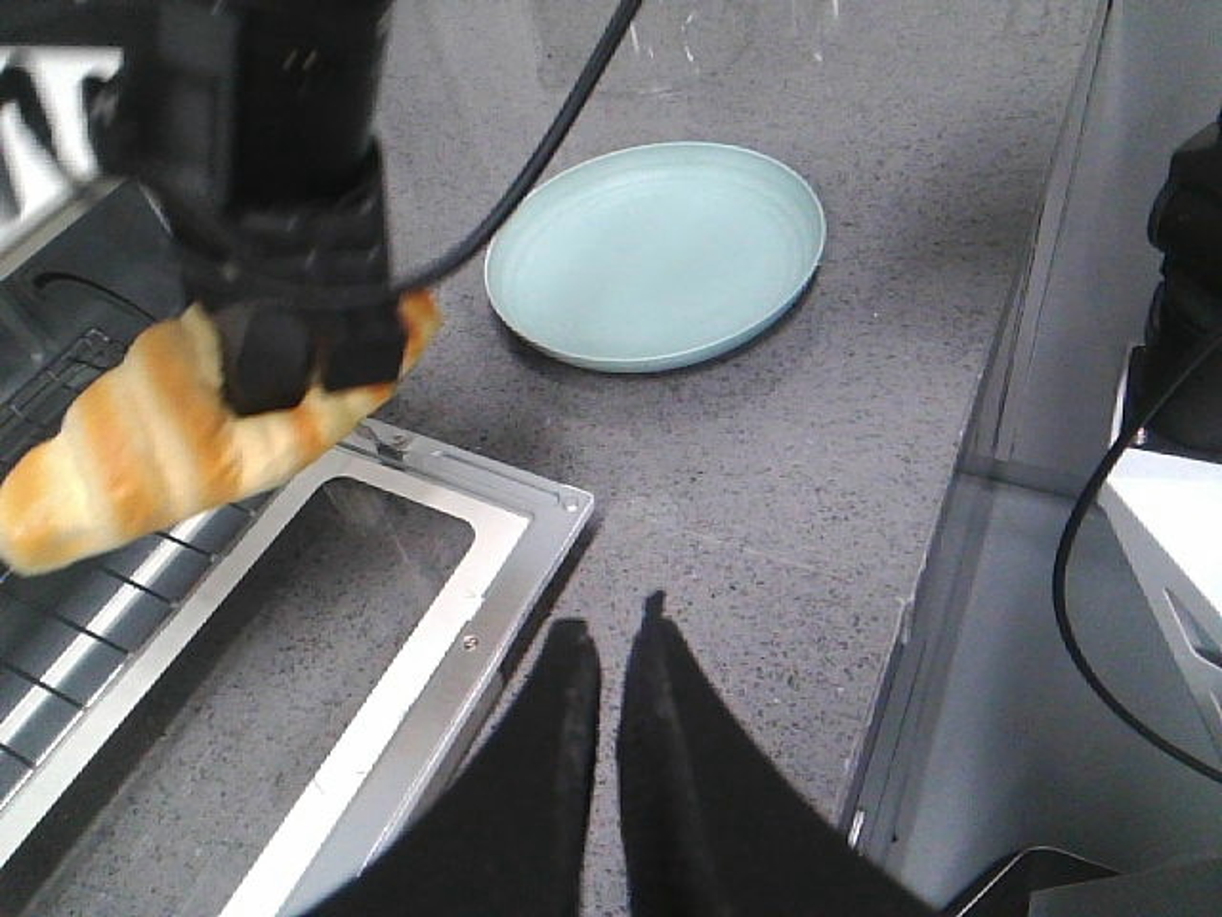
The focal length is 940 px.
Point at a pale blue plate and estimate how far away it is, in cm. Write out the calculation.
Location: (652, 258)
Edge pixels: (487, 257), (820, 257)
Apparent size = 820 - 487 = 333 px
Physical size ≈ 19.5 cm
Depth = focal length · physical size / apparent size = 940 · 19.5 / 333 = 55.0 cm
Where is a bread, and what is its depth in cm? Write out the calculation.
Location: (149, 449)
Edge pixels: (144, 333), (210, 506)
Apparent size = √((210 - 144)² + (506 - 333)²) = 185 px
Physical size ≈ 6.0 cm
Depth = focal length · physical size / apparent size = 940 · 6.0 / 185 = 30.5 cm
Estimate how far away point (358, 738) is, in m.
0.36
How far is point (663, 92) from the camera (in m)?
0.71
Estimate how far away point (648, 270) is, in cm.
56.3
